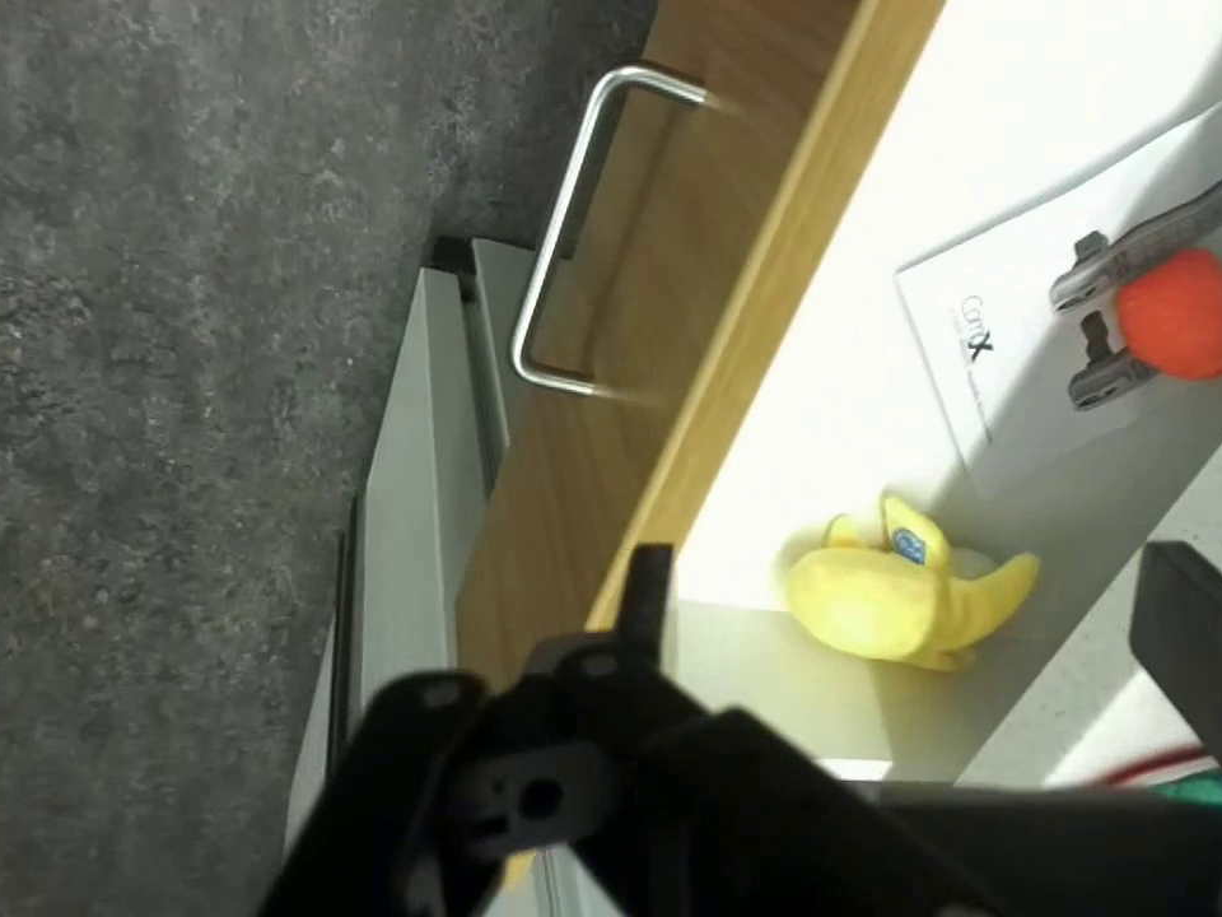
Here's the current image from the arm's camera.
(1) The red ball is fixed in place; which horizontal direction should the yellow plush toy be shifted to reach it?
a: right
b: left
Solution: a
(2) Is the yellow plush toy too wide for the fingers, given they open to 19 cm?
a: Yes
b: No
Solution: b
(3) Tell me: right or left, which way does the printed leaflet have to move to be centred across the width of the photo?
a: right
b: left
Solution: b
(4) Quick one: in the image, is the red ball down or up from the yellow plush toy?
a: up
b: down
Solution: a
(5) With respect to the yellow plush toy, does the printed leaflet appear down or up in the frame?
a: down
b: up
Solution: b
